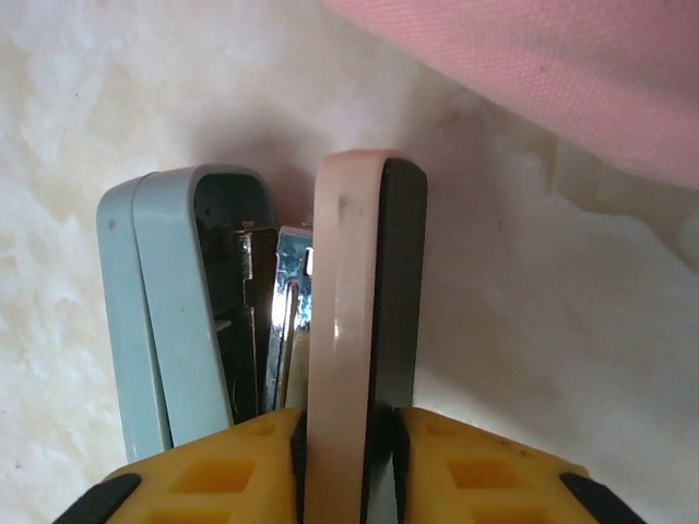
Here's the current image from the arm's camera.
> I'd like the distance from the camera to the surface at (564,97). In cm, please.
8.4 cm
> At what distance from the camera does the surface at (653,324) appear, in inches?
3.7 in
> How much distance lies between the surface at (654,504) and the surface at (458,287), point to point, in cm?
6.8 cm
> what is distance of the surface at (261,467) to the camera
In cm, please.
6.6 cm
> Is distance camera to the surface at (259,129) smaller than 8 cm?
no
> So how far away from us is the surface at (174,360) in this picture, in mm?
92 mm
